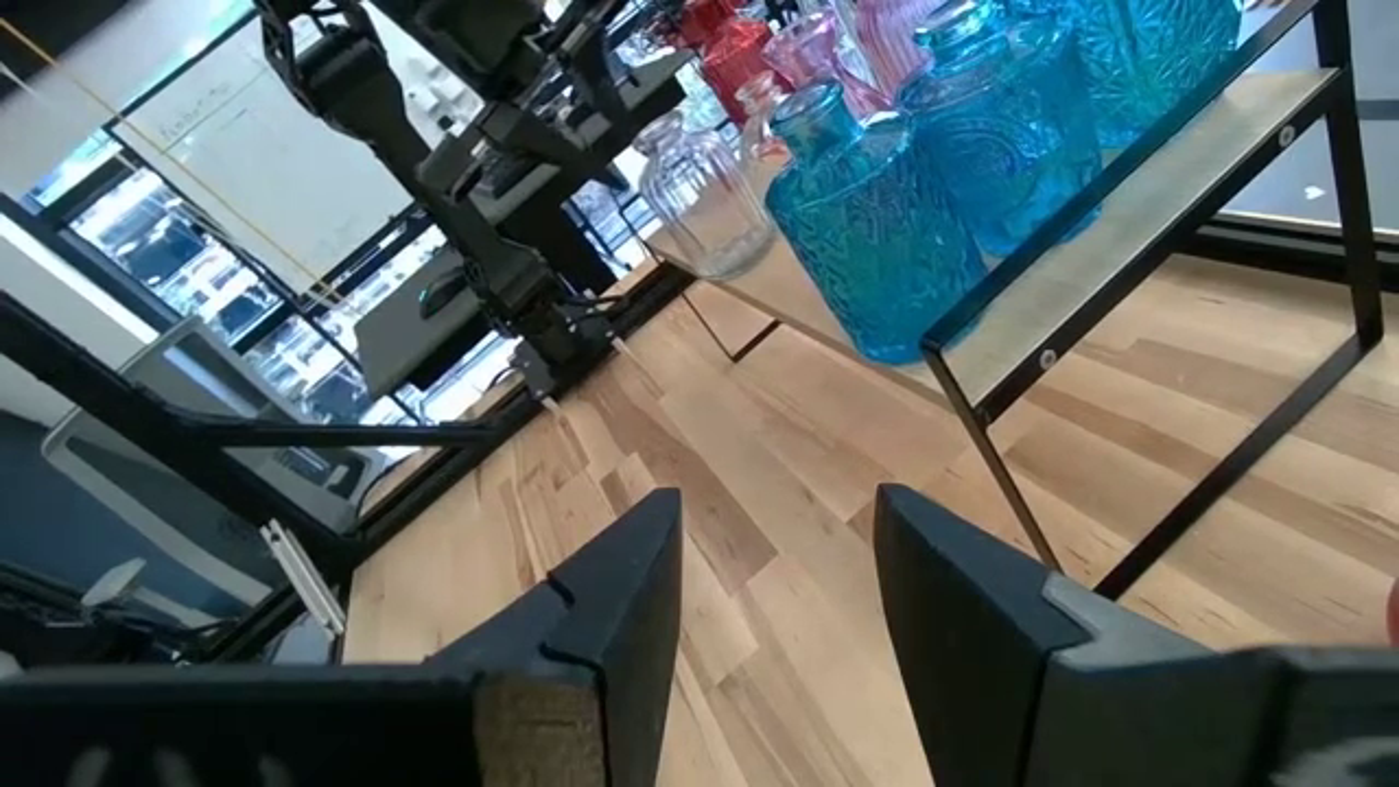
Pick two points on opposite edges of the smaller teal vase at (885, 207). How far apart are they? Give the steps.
Physical size ≈ 5.8 cm
Edges: (801, 260), (938, 175)
Apparent size = sqrt((938 - 801)^2 + (260 - 175)^2) = 161 px
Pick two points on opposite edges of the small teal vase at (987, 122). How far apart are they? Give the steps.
Physical size ≈ 6.3 cm
Edges: (932, 156), (1081, 66)
Apparent size = sqrt((1081 - 932)^2 + (156 - 66)^2) = 174 px
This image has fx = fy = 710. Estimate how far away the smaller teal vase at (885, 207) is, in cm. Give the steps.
Depth = focal length * physical size / apparent size = 710 * 5.8 / 161 = 25.6 cm
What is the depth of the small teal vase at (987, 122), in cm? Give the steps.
Depth = focal length * physical size / apparent size = 710 * 6.3 / 174 = 25.7 cm
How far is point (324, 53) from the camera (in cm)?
59.4
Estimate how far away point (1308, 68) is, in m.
0.276
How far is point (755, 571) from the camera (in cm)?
46.9
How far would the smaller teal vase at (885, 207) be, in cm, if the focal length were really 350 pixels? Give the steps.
Depth = focal length * physical size / apparent size = 350 * 5.8 / 161 = 12.6 cm
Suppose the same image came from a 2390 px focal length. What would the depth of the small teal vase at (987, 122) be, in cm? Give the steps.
Depth = focal length * physical size / apparent size = 2390 * 6.3 / 174 = 86.5 cm
